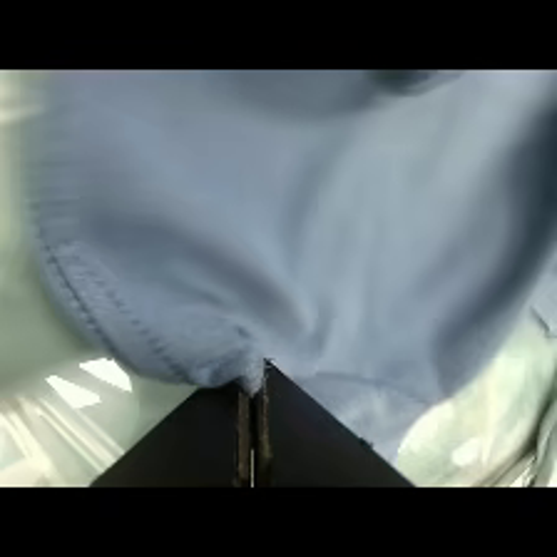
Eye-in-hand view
Operator: Depth reading at point column 48, row 366 (millimeters)?
Robot: Somewhere near 148 mm.
Operator: need distance point column 48, row 366 to point column 41, row 468
(Unit: millimeters)
Robot: I'd say 30 mm.
Operator: Say the depth of point column 41, row 468. (Unit: millimeters)
Robot: Around 157 mm.
Operator: What distance is point column 55, row 381 from the camera at (millimeters)?
Robot: Around 151 mm.
